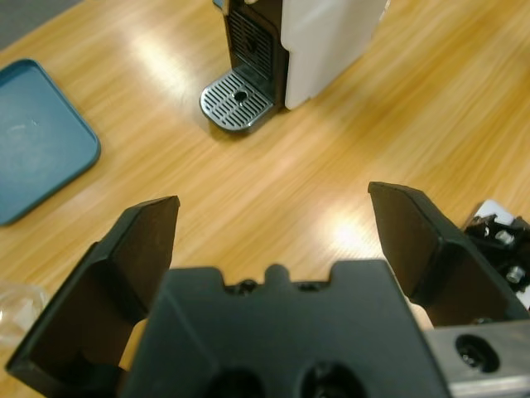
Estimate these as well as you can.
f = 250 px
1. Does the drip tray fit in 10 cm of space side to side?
yes
